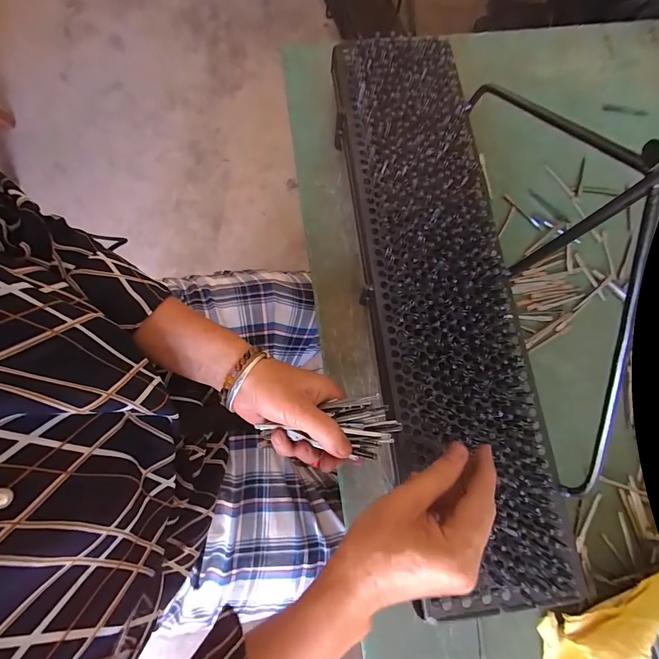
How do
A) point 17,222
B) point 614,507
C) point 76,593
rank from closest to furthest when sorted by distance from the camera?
1. point 76,593
2. point 17,222
3. point 614,507

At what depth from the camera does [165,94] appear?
47.03 inches

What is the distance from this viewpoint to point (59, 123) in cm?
126.7

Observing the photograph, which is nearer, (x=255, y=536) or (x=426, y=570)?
(x=426, y=570)

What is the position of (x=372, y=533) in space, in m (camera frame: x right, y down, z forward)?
(0.028, 0.134, 0.228)

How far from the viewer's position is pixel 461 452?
0.823 ft

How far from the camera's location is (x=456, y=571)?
200 millimetres

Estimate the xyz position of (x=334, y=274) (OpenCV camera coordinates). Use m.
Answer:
(0.006, -0.066, 0.420)

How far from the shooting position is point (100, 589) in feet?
0.67

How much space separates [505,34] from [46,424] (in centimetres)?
71.4

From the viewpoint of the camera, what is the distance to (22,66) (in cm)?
136.2

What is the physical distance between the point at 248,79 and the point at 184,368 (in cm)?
129.8

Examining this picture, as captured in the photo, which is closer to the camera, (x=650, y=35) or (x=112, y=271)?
(x=112, y=271)

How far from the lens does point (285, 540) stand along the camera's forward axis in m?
0.39

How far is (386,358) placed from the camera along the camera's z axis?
13.24 inches

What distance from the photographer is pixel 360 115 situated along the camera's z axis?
0.39 m

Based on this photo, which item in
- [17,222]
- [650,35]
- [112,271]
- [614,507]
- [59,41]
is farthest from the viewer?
[59,41]

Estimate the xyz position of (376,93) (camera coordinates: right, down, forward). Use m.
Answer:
(0.052, -0.259, 0.381)

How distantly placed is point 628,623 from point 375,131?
525 millimetres

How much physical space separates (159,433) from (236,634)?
15.0 centimetres

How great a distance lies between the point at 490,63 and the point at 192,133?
1.10 metres

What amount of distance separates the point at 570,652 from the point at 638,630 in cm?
7.2

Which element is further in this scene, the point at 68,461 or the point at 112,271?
the point at 112,271
